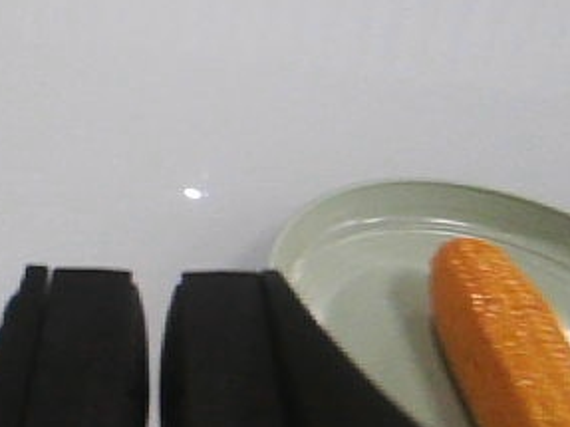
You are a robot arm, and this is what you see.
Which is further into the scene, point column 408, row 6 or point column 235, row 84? point column 408, row 6
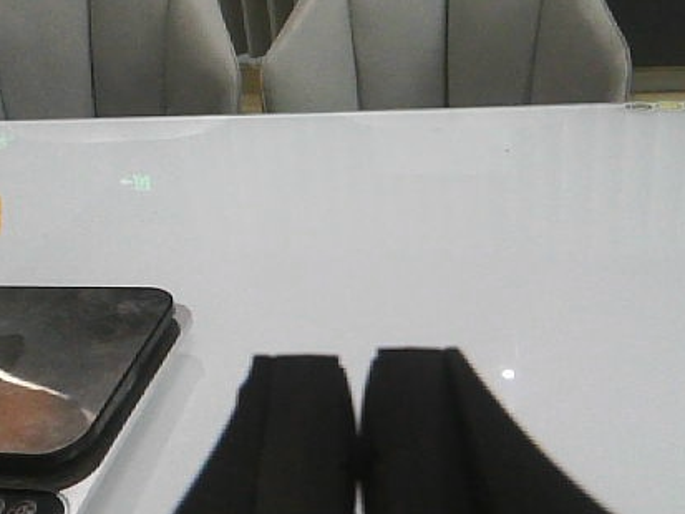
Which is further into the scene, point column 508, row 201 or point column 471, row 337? point column 508, row 201
